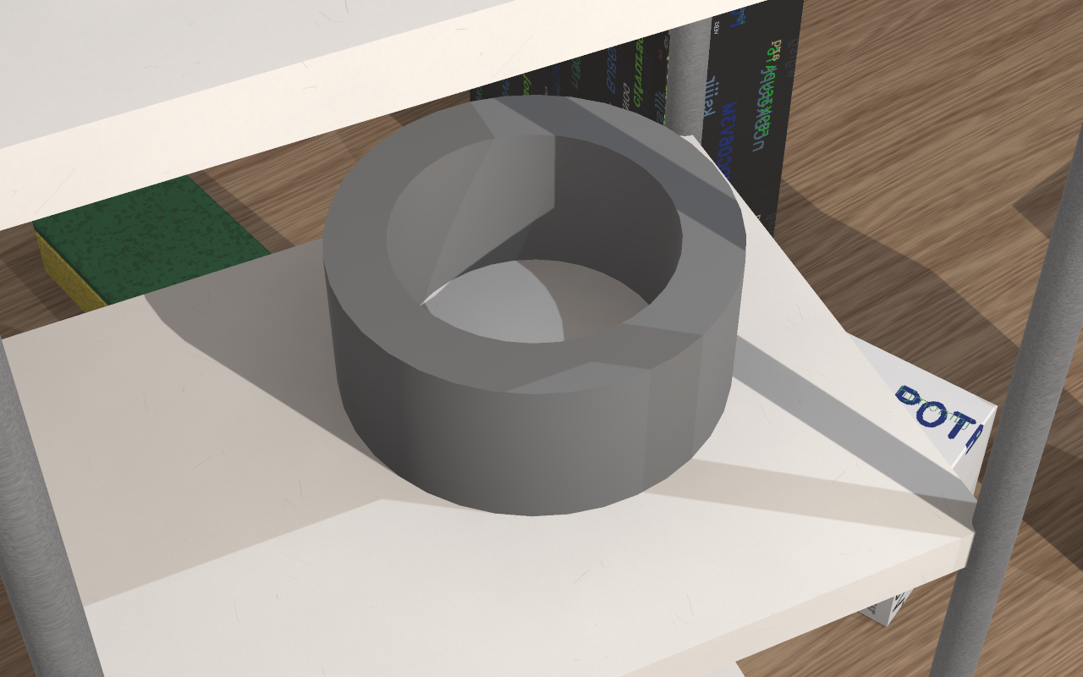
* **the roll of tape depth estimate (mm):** 458
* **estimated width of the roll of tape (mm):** 103
